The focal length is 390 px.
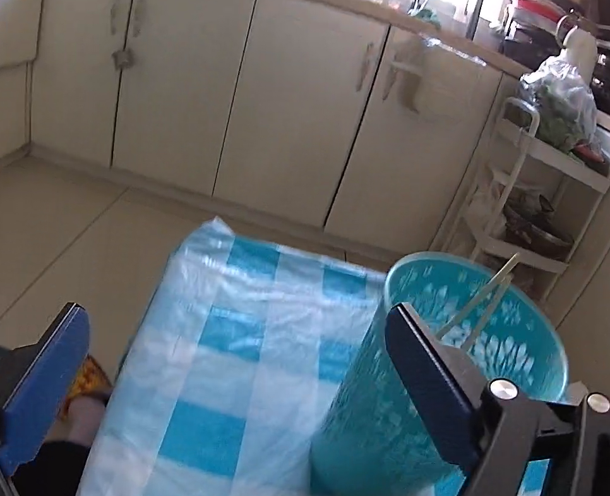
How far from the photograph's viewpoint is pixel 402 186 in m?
1.146

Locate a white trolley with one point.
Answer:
[528, 194]

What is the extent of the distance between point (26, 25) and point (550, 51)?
180.7 cm

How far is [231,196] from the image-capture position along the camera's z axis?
1.215m

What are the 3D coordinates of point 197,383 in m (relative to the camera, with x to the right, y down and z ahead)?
(-0.082, 0.110, 0.290)

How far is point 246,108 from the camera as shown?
1.047 m

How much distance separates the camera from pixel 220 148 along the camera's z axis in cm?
112.0

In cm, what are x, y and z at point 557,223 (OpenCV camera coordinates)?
(78.9, -4.7, 101.6)

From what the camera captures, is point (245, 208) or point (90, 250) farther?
point (245, 208)

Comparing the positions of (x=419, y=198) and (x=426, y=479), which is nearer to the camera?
(x=426, y=479)

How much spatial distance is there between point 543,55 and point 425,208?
0.793m

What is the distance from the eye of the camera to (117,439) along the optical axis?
22.4 centimetres

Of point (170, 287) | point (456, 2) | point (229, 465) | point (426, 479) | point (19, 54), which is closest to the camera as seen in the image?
point (426, 479)

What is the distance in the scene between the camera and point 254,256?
1.441 feet

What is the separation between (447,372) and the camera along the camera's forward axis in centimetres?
8.7

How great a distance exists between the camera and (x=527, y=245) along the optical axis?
955mm

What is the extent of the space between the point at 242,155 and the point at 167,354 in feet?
2.988

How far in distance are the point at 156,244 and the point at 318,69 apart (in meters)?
0.671
